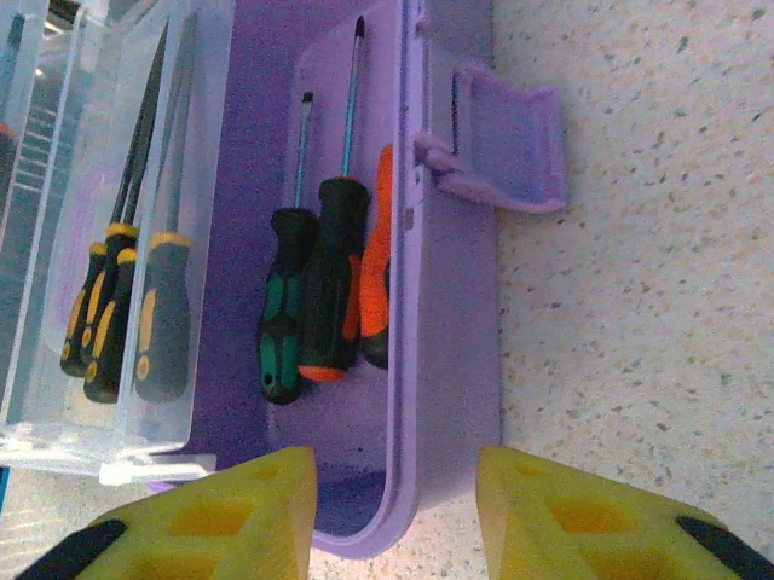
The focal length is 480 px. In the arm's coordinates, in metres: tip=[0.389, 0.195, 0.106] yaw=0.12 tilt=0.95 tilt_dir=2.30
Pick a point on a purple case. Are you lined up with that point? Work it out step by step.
Purple case: at (396, 435)
Spot straight below the gripper: (565, 449)
Error right in the picture ≈ -0.012 m
Error up in the picture ≈ 0.007 m
Picture right, in the arm's axes = (cos(yaw), sin(yaw)) = (cos(0.12), sin(0.12)) = (0.993, 0.120)
Picture up, in the arm's axes = (-sin(yaw), cos(yaw)) = (-0.120, 0.993)
Move = error right × picture right + error up × picture up = -0.012 × (0.993, 0.120) + 0.007 × (-0.120, 0.993) = (-0.013, 0.006) m
Goal = tip + move = (0.389, 0.195) + (-0.013, 0.006) = (0.376, 0.201) m
Distance to move = √((-0.013)² + 0.006²) = 0.014 m
Lined up (within 0.02 m)? 0.014 < 0.02, so yes
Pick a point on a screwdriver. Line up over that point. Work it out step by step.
Screwdriver: at (329, 313)
Spot straight below the gripper: (565, 449)
Error right in the picture ≈ -0.077 m
Error up in the picture ≈ 0.053 m
Picture right, in the arm's axes = (cos(yaw), sin(yaw)) = (cos(0.12), sin(0.12)) = (0.993, 0.120)
Picture up, in the arm's axes = (-sin(yaw), cos(yaw)) = (-0.120, 0.993)
Move = error right × picture right + error up × picture up = -0.077 × (0.993, 0.120) + 0.053 × (-0.120, 0.993) = (-0.083, 0.043) m
Goal = tip + move = (0.389, 0.195) + (-0.083, 0.043) = (0.306, 0.238) m
Distance to move = √((-0.083)² + 0.043²) = 0.093 m
Lined up already (within 0.02 m)? 0.093 ≥ 0.02, so no
